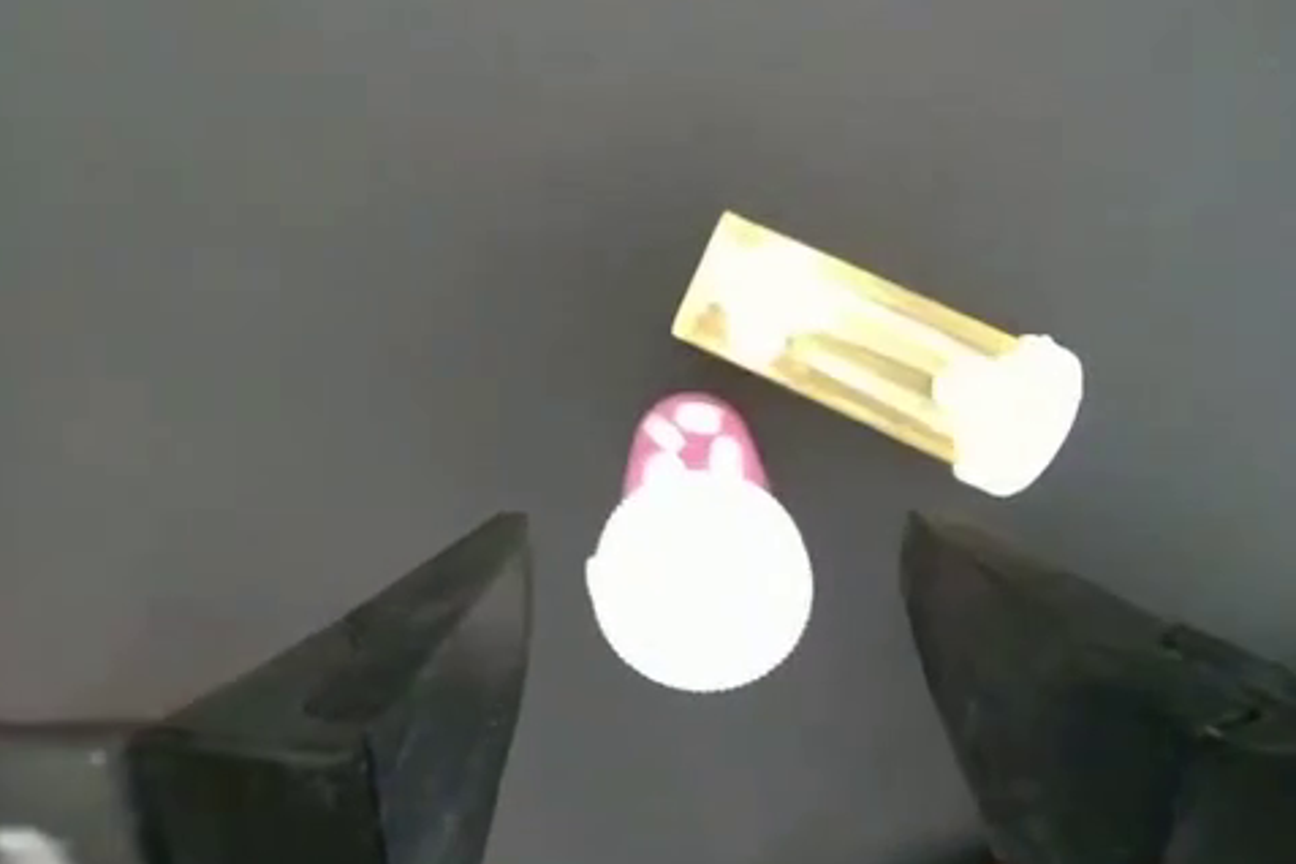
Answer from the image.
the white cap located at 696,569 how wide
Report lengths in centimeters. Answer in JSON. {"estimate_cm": 2.9}
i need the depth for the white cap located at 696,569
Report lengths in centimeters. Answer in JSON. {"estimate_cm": 11.1}
